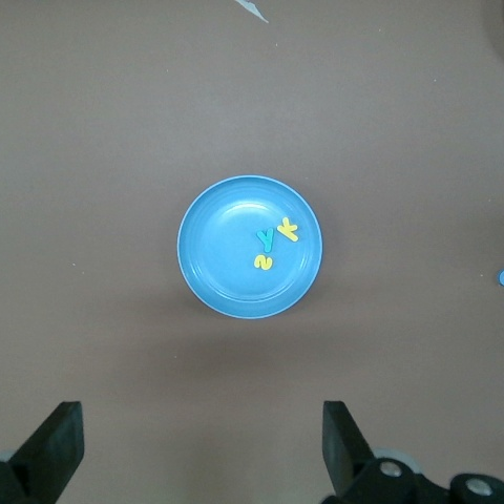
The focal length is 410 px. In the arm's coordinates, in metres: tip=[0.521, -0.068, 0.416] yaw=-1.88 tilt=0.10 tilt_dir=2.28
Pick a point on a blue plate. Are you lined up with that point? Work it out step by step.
Blue plate: pixel (249, 263)
Where the gripper would land: (239, 248)
Gap right in the picture ≈ 0.014 m
Gap up in the picture ≈ -0.021 m
Picture right, in the arm's axes = (cos(yaw), sin(yaw)) = (cos(-1.88), sin(-1.88)) = (-0.304, -0.953)
Picture up, in the arm's axes = (-sin(yaw), cos(yaw)) = (0.953, -0.304)
Move = gap right × picture right + gap up × picture up = 0.014 × (-0.304, -0.953) + (-0.021) × (0.953, -0.304) = (-0.024, -0.007) m
Target = tip + move = (0.521, -0.068) + (-0.024, -0.007) = (0.497, -0.075) m
Distance to move = √((-0.024)² + (-0.007)²) = 0.025 m
Lined up (within 0.02 m)? 0.025 ≥ 0.02, so no
